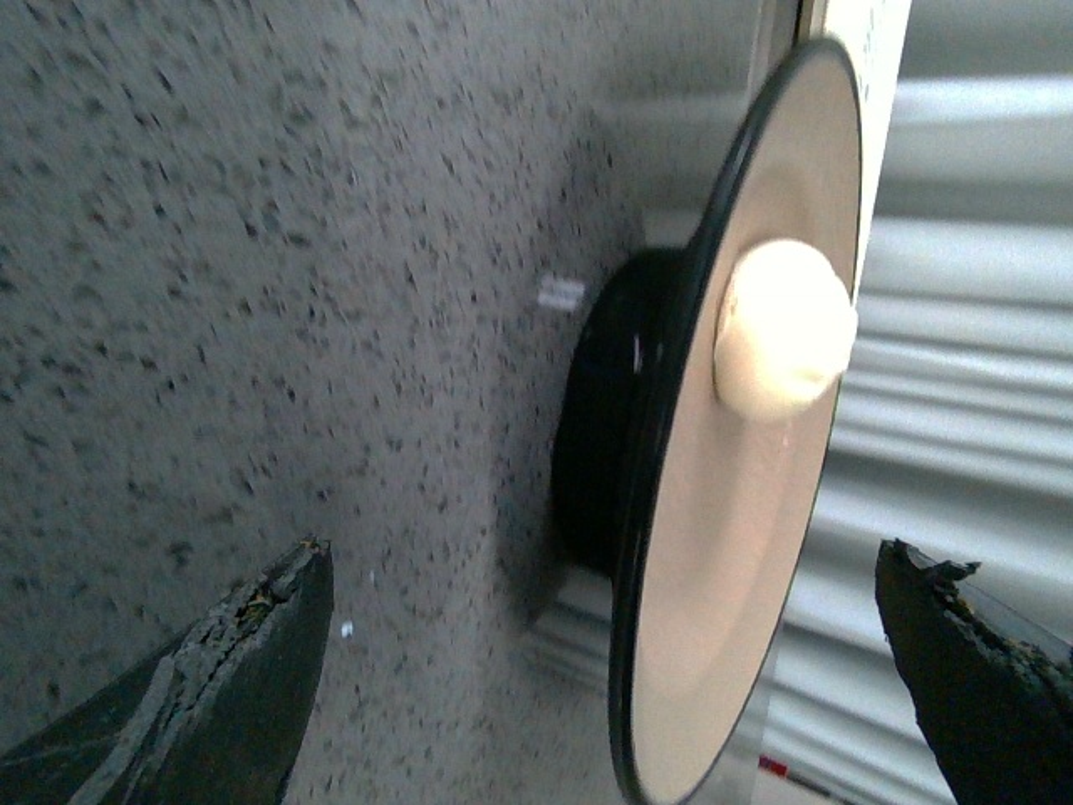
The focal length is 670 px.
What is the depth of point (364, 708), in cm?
13.7
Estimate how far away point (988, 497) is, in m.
0.583
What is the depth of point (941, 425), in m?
0.577
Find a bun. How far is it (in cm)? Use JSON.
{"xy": [783, 327], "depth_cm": 19.5}
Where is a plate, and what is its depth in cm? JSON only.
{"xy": [704, 555], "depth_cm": 25.1}
